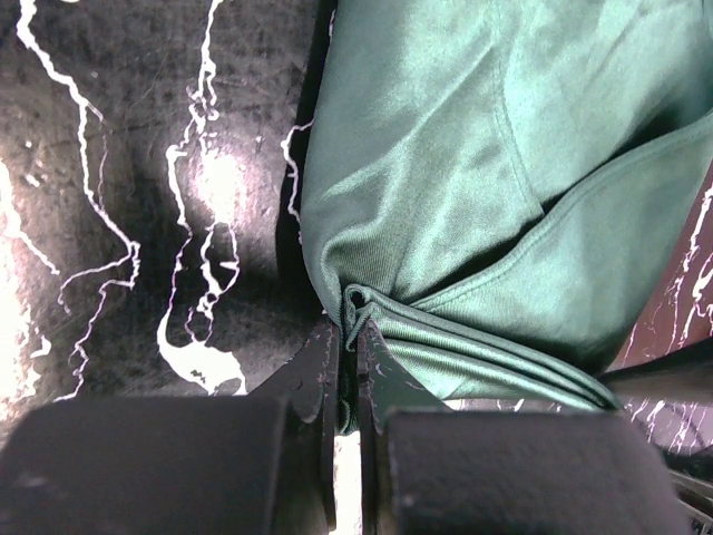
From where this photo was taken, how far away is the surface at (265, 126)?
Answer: 13.0 cm
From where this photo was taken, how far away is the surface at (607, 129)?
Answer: 20.7 cm
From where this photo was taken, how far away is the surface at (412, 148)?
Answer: 15.1 cm
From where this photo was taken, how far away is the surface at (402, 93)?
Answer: 14.1 cm
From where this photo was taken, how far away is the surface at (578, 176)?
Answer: 20.7 cm
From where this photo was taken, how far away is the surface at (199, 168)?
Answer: 12.5 cm
